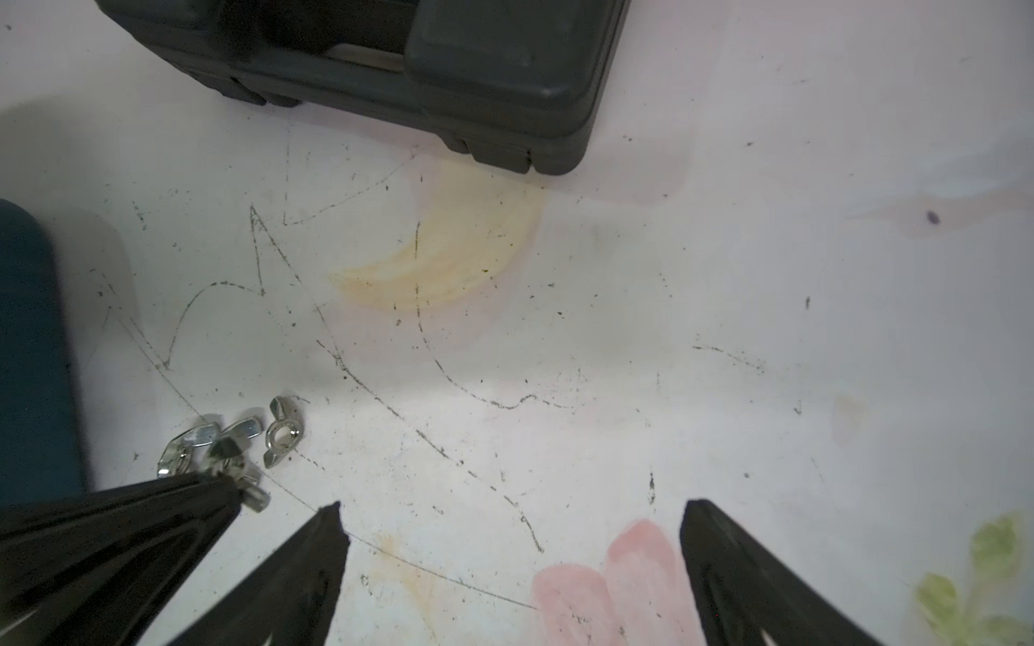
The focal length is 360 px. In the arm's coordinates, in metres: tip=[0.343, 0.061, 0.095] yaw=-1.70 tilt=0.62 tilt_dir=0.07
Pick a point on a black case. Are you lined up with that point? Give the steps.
Black case: pixel (497, 84)
Where the gripper would land, going straight down: (536, 454)
Error right in the image ~ -0.009 m
Error up in the image ~ 0.130 m
Image right, in the arm's axes = (cos(yaw), sin(yaw)) = (cos(-1.70), sin(-1.70)) = (-0.129, -0.992)
Image up, in the arm's axes = (-sin(yaw), cos(yaw)) = (0.992, -0.129)
Move = error right * image right + error up * image up = -0.009 * (-0.129, -0.992) + 0.130 * (0.992, -0.129) = (0.130, -0.008) m
New position = tip + move = (0.343, 0.061) + (0.130, -0.008) = (0.473, 0.053) m
Length of the move = sqrt(0.130**2 + (-0.008)**2) = 0.130 m
Lined up (within 0.02 m)? 0.130 >= 0.02, so no
